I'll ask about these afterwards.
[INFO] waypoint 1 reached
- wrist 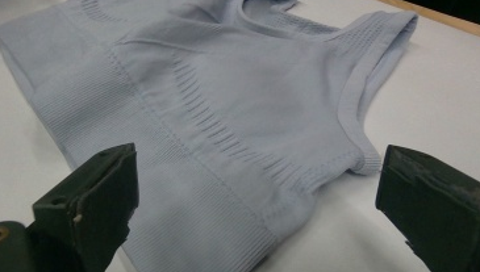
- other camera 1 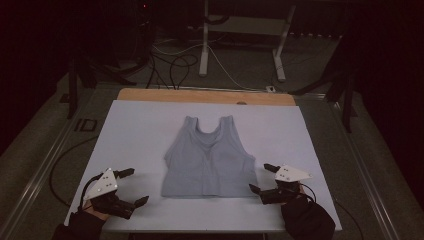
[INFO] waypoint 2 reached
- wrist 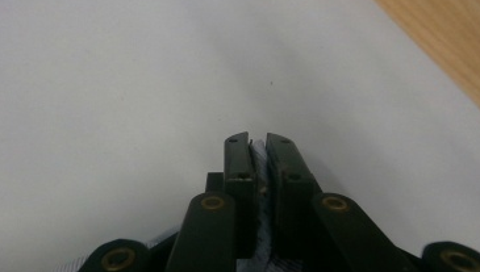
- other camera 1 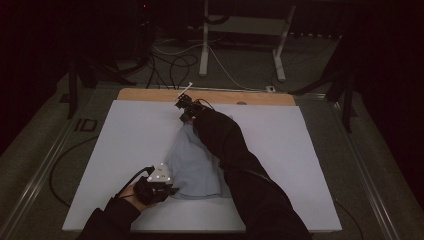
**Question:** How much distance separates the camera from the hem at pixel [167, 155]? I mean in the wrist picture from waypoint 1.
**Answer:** The range from the camera to the hem at pixel [167, 155] is 16.2 cm.

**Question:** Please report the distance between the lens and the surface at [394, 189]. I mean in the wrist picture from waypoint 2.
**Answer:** The picture puts the surface at [394, 189] at a depth of 14.3 cm.

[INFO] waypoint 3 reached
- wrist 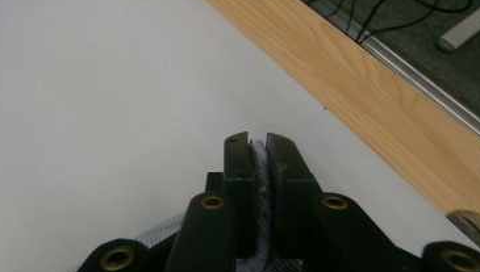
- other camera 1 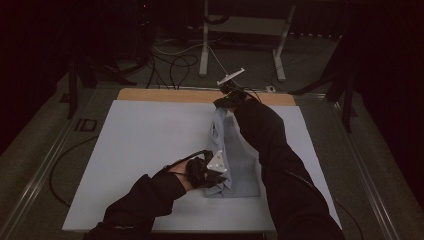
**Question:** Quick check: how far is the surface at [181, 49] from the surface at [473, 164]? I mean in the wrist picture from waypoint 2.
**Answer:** The vector from the surface at [181, 49] to the surface at [473, 164] has a length of 16.3 cm.

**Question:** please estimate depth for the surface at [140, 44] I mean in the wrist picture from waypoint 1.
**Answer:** From the lens, the surface at [140, 44] is about 19.6 cm away.

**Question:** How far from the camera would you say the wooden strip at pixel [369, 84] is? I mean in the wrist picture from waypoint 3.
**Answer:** The camera's distance to the wooden strip at pixel [369, 84] comes out to 28.4 cm.

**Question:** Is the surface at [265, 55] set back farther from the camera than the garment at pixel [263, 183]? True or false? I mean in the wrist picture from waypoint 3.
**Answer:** true

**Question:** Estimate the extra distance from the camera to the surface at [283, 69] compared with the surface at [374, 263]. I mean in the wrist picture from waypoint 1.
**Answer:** Subtracting the depth of the surface at [374, 263] from that of the surface at [283, 69] gives 8.7 cm.

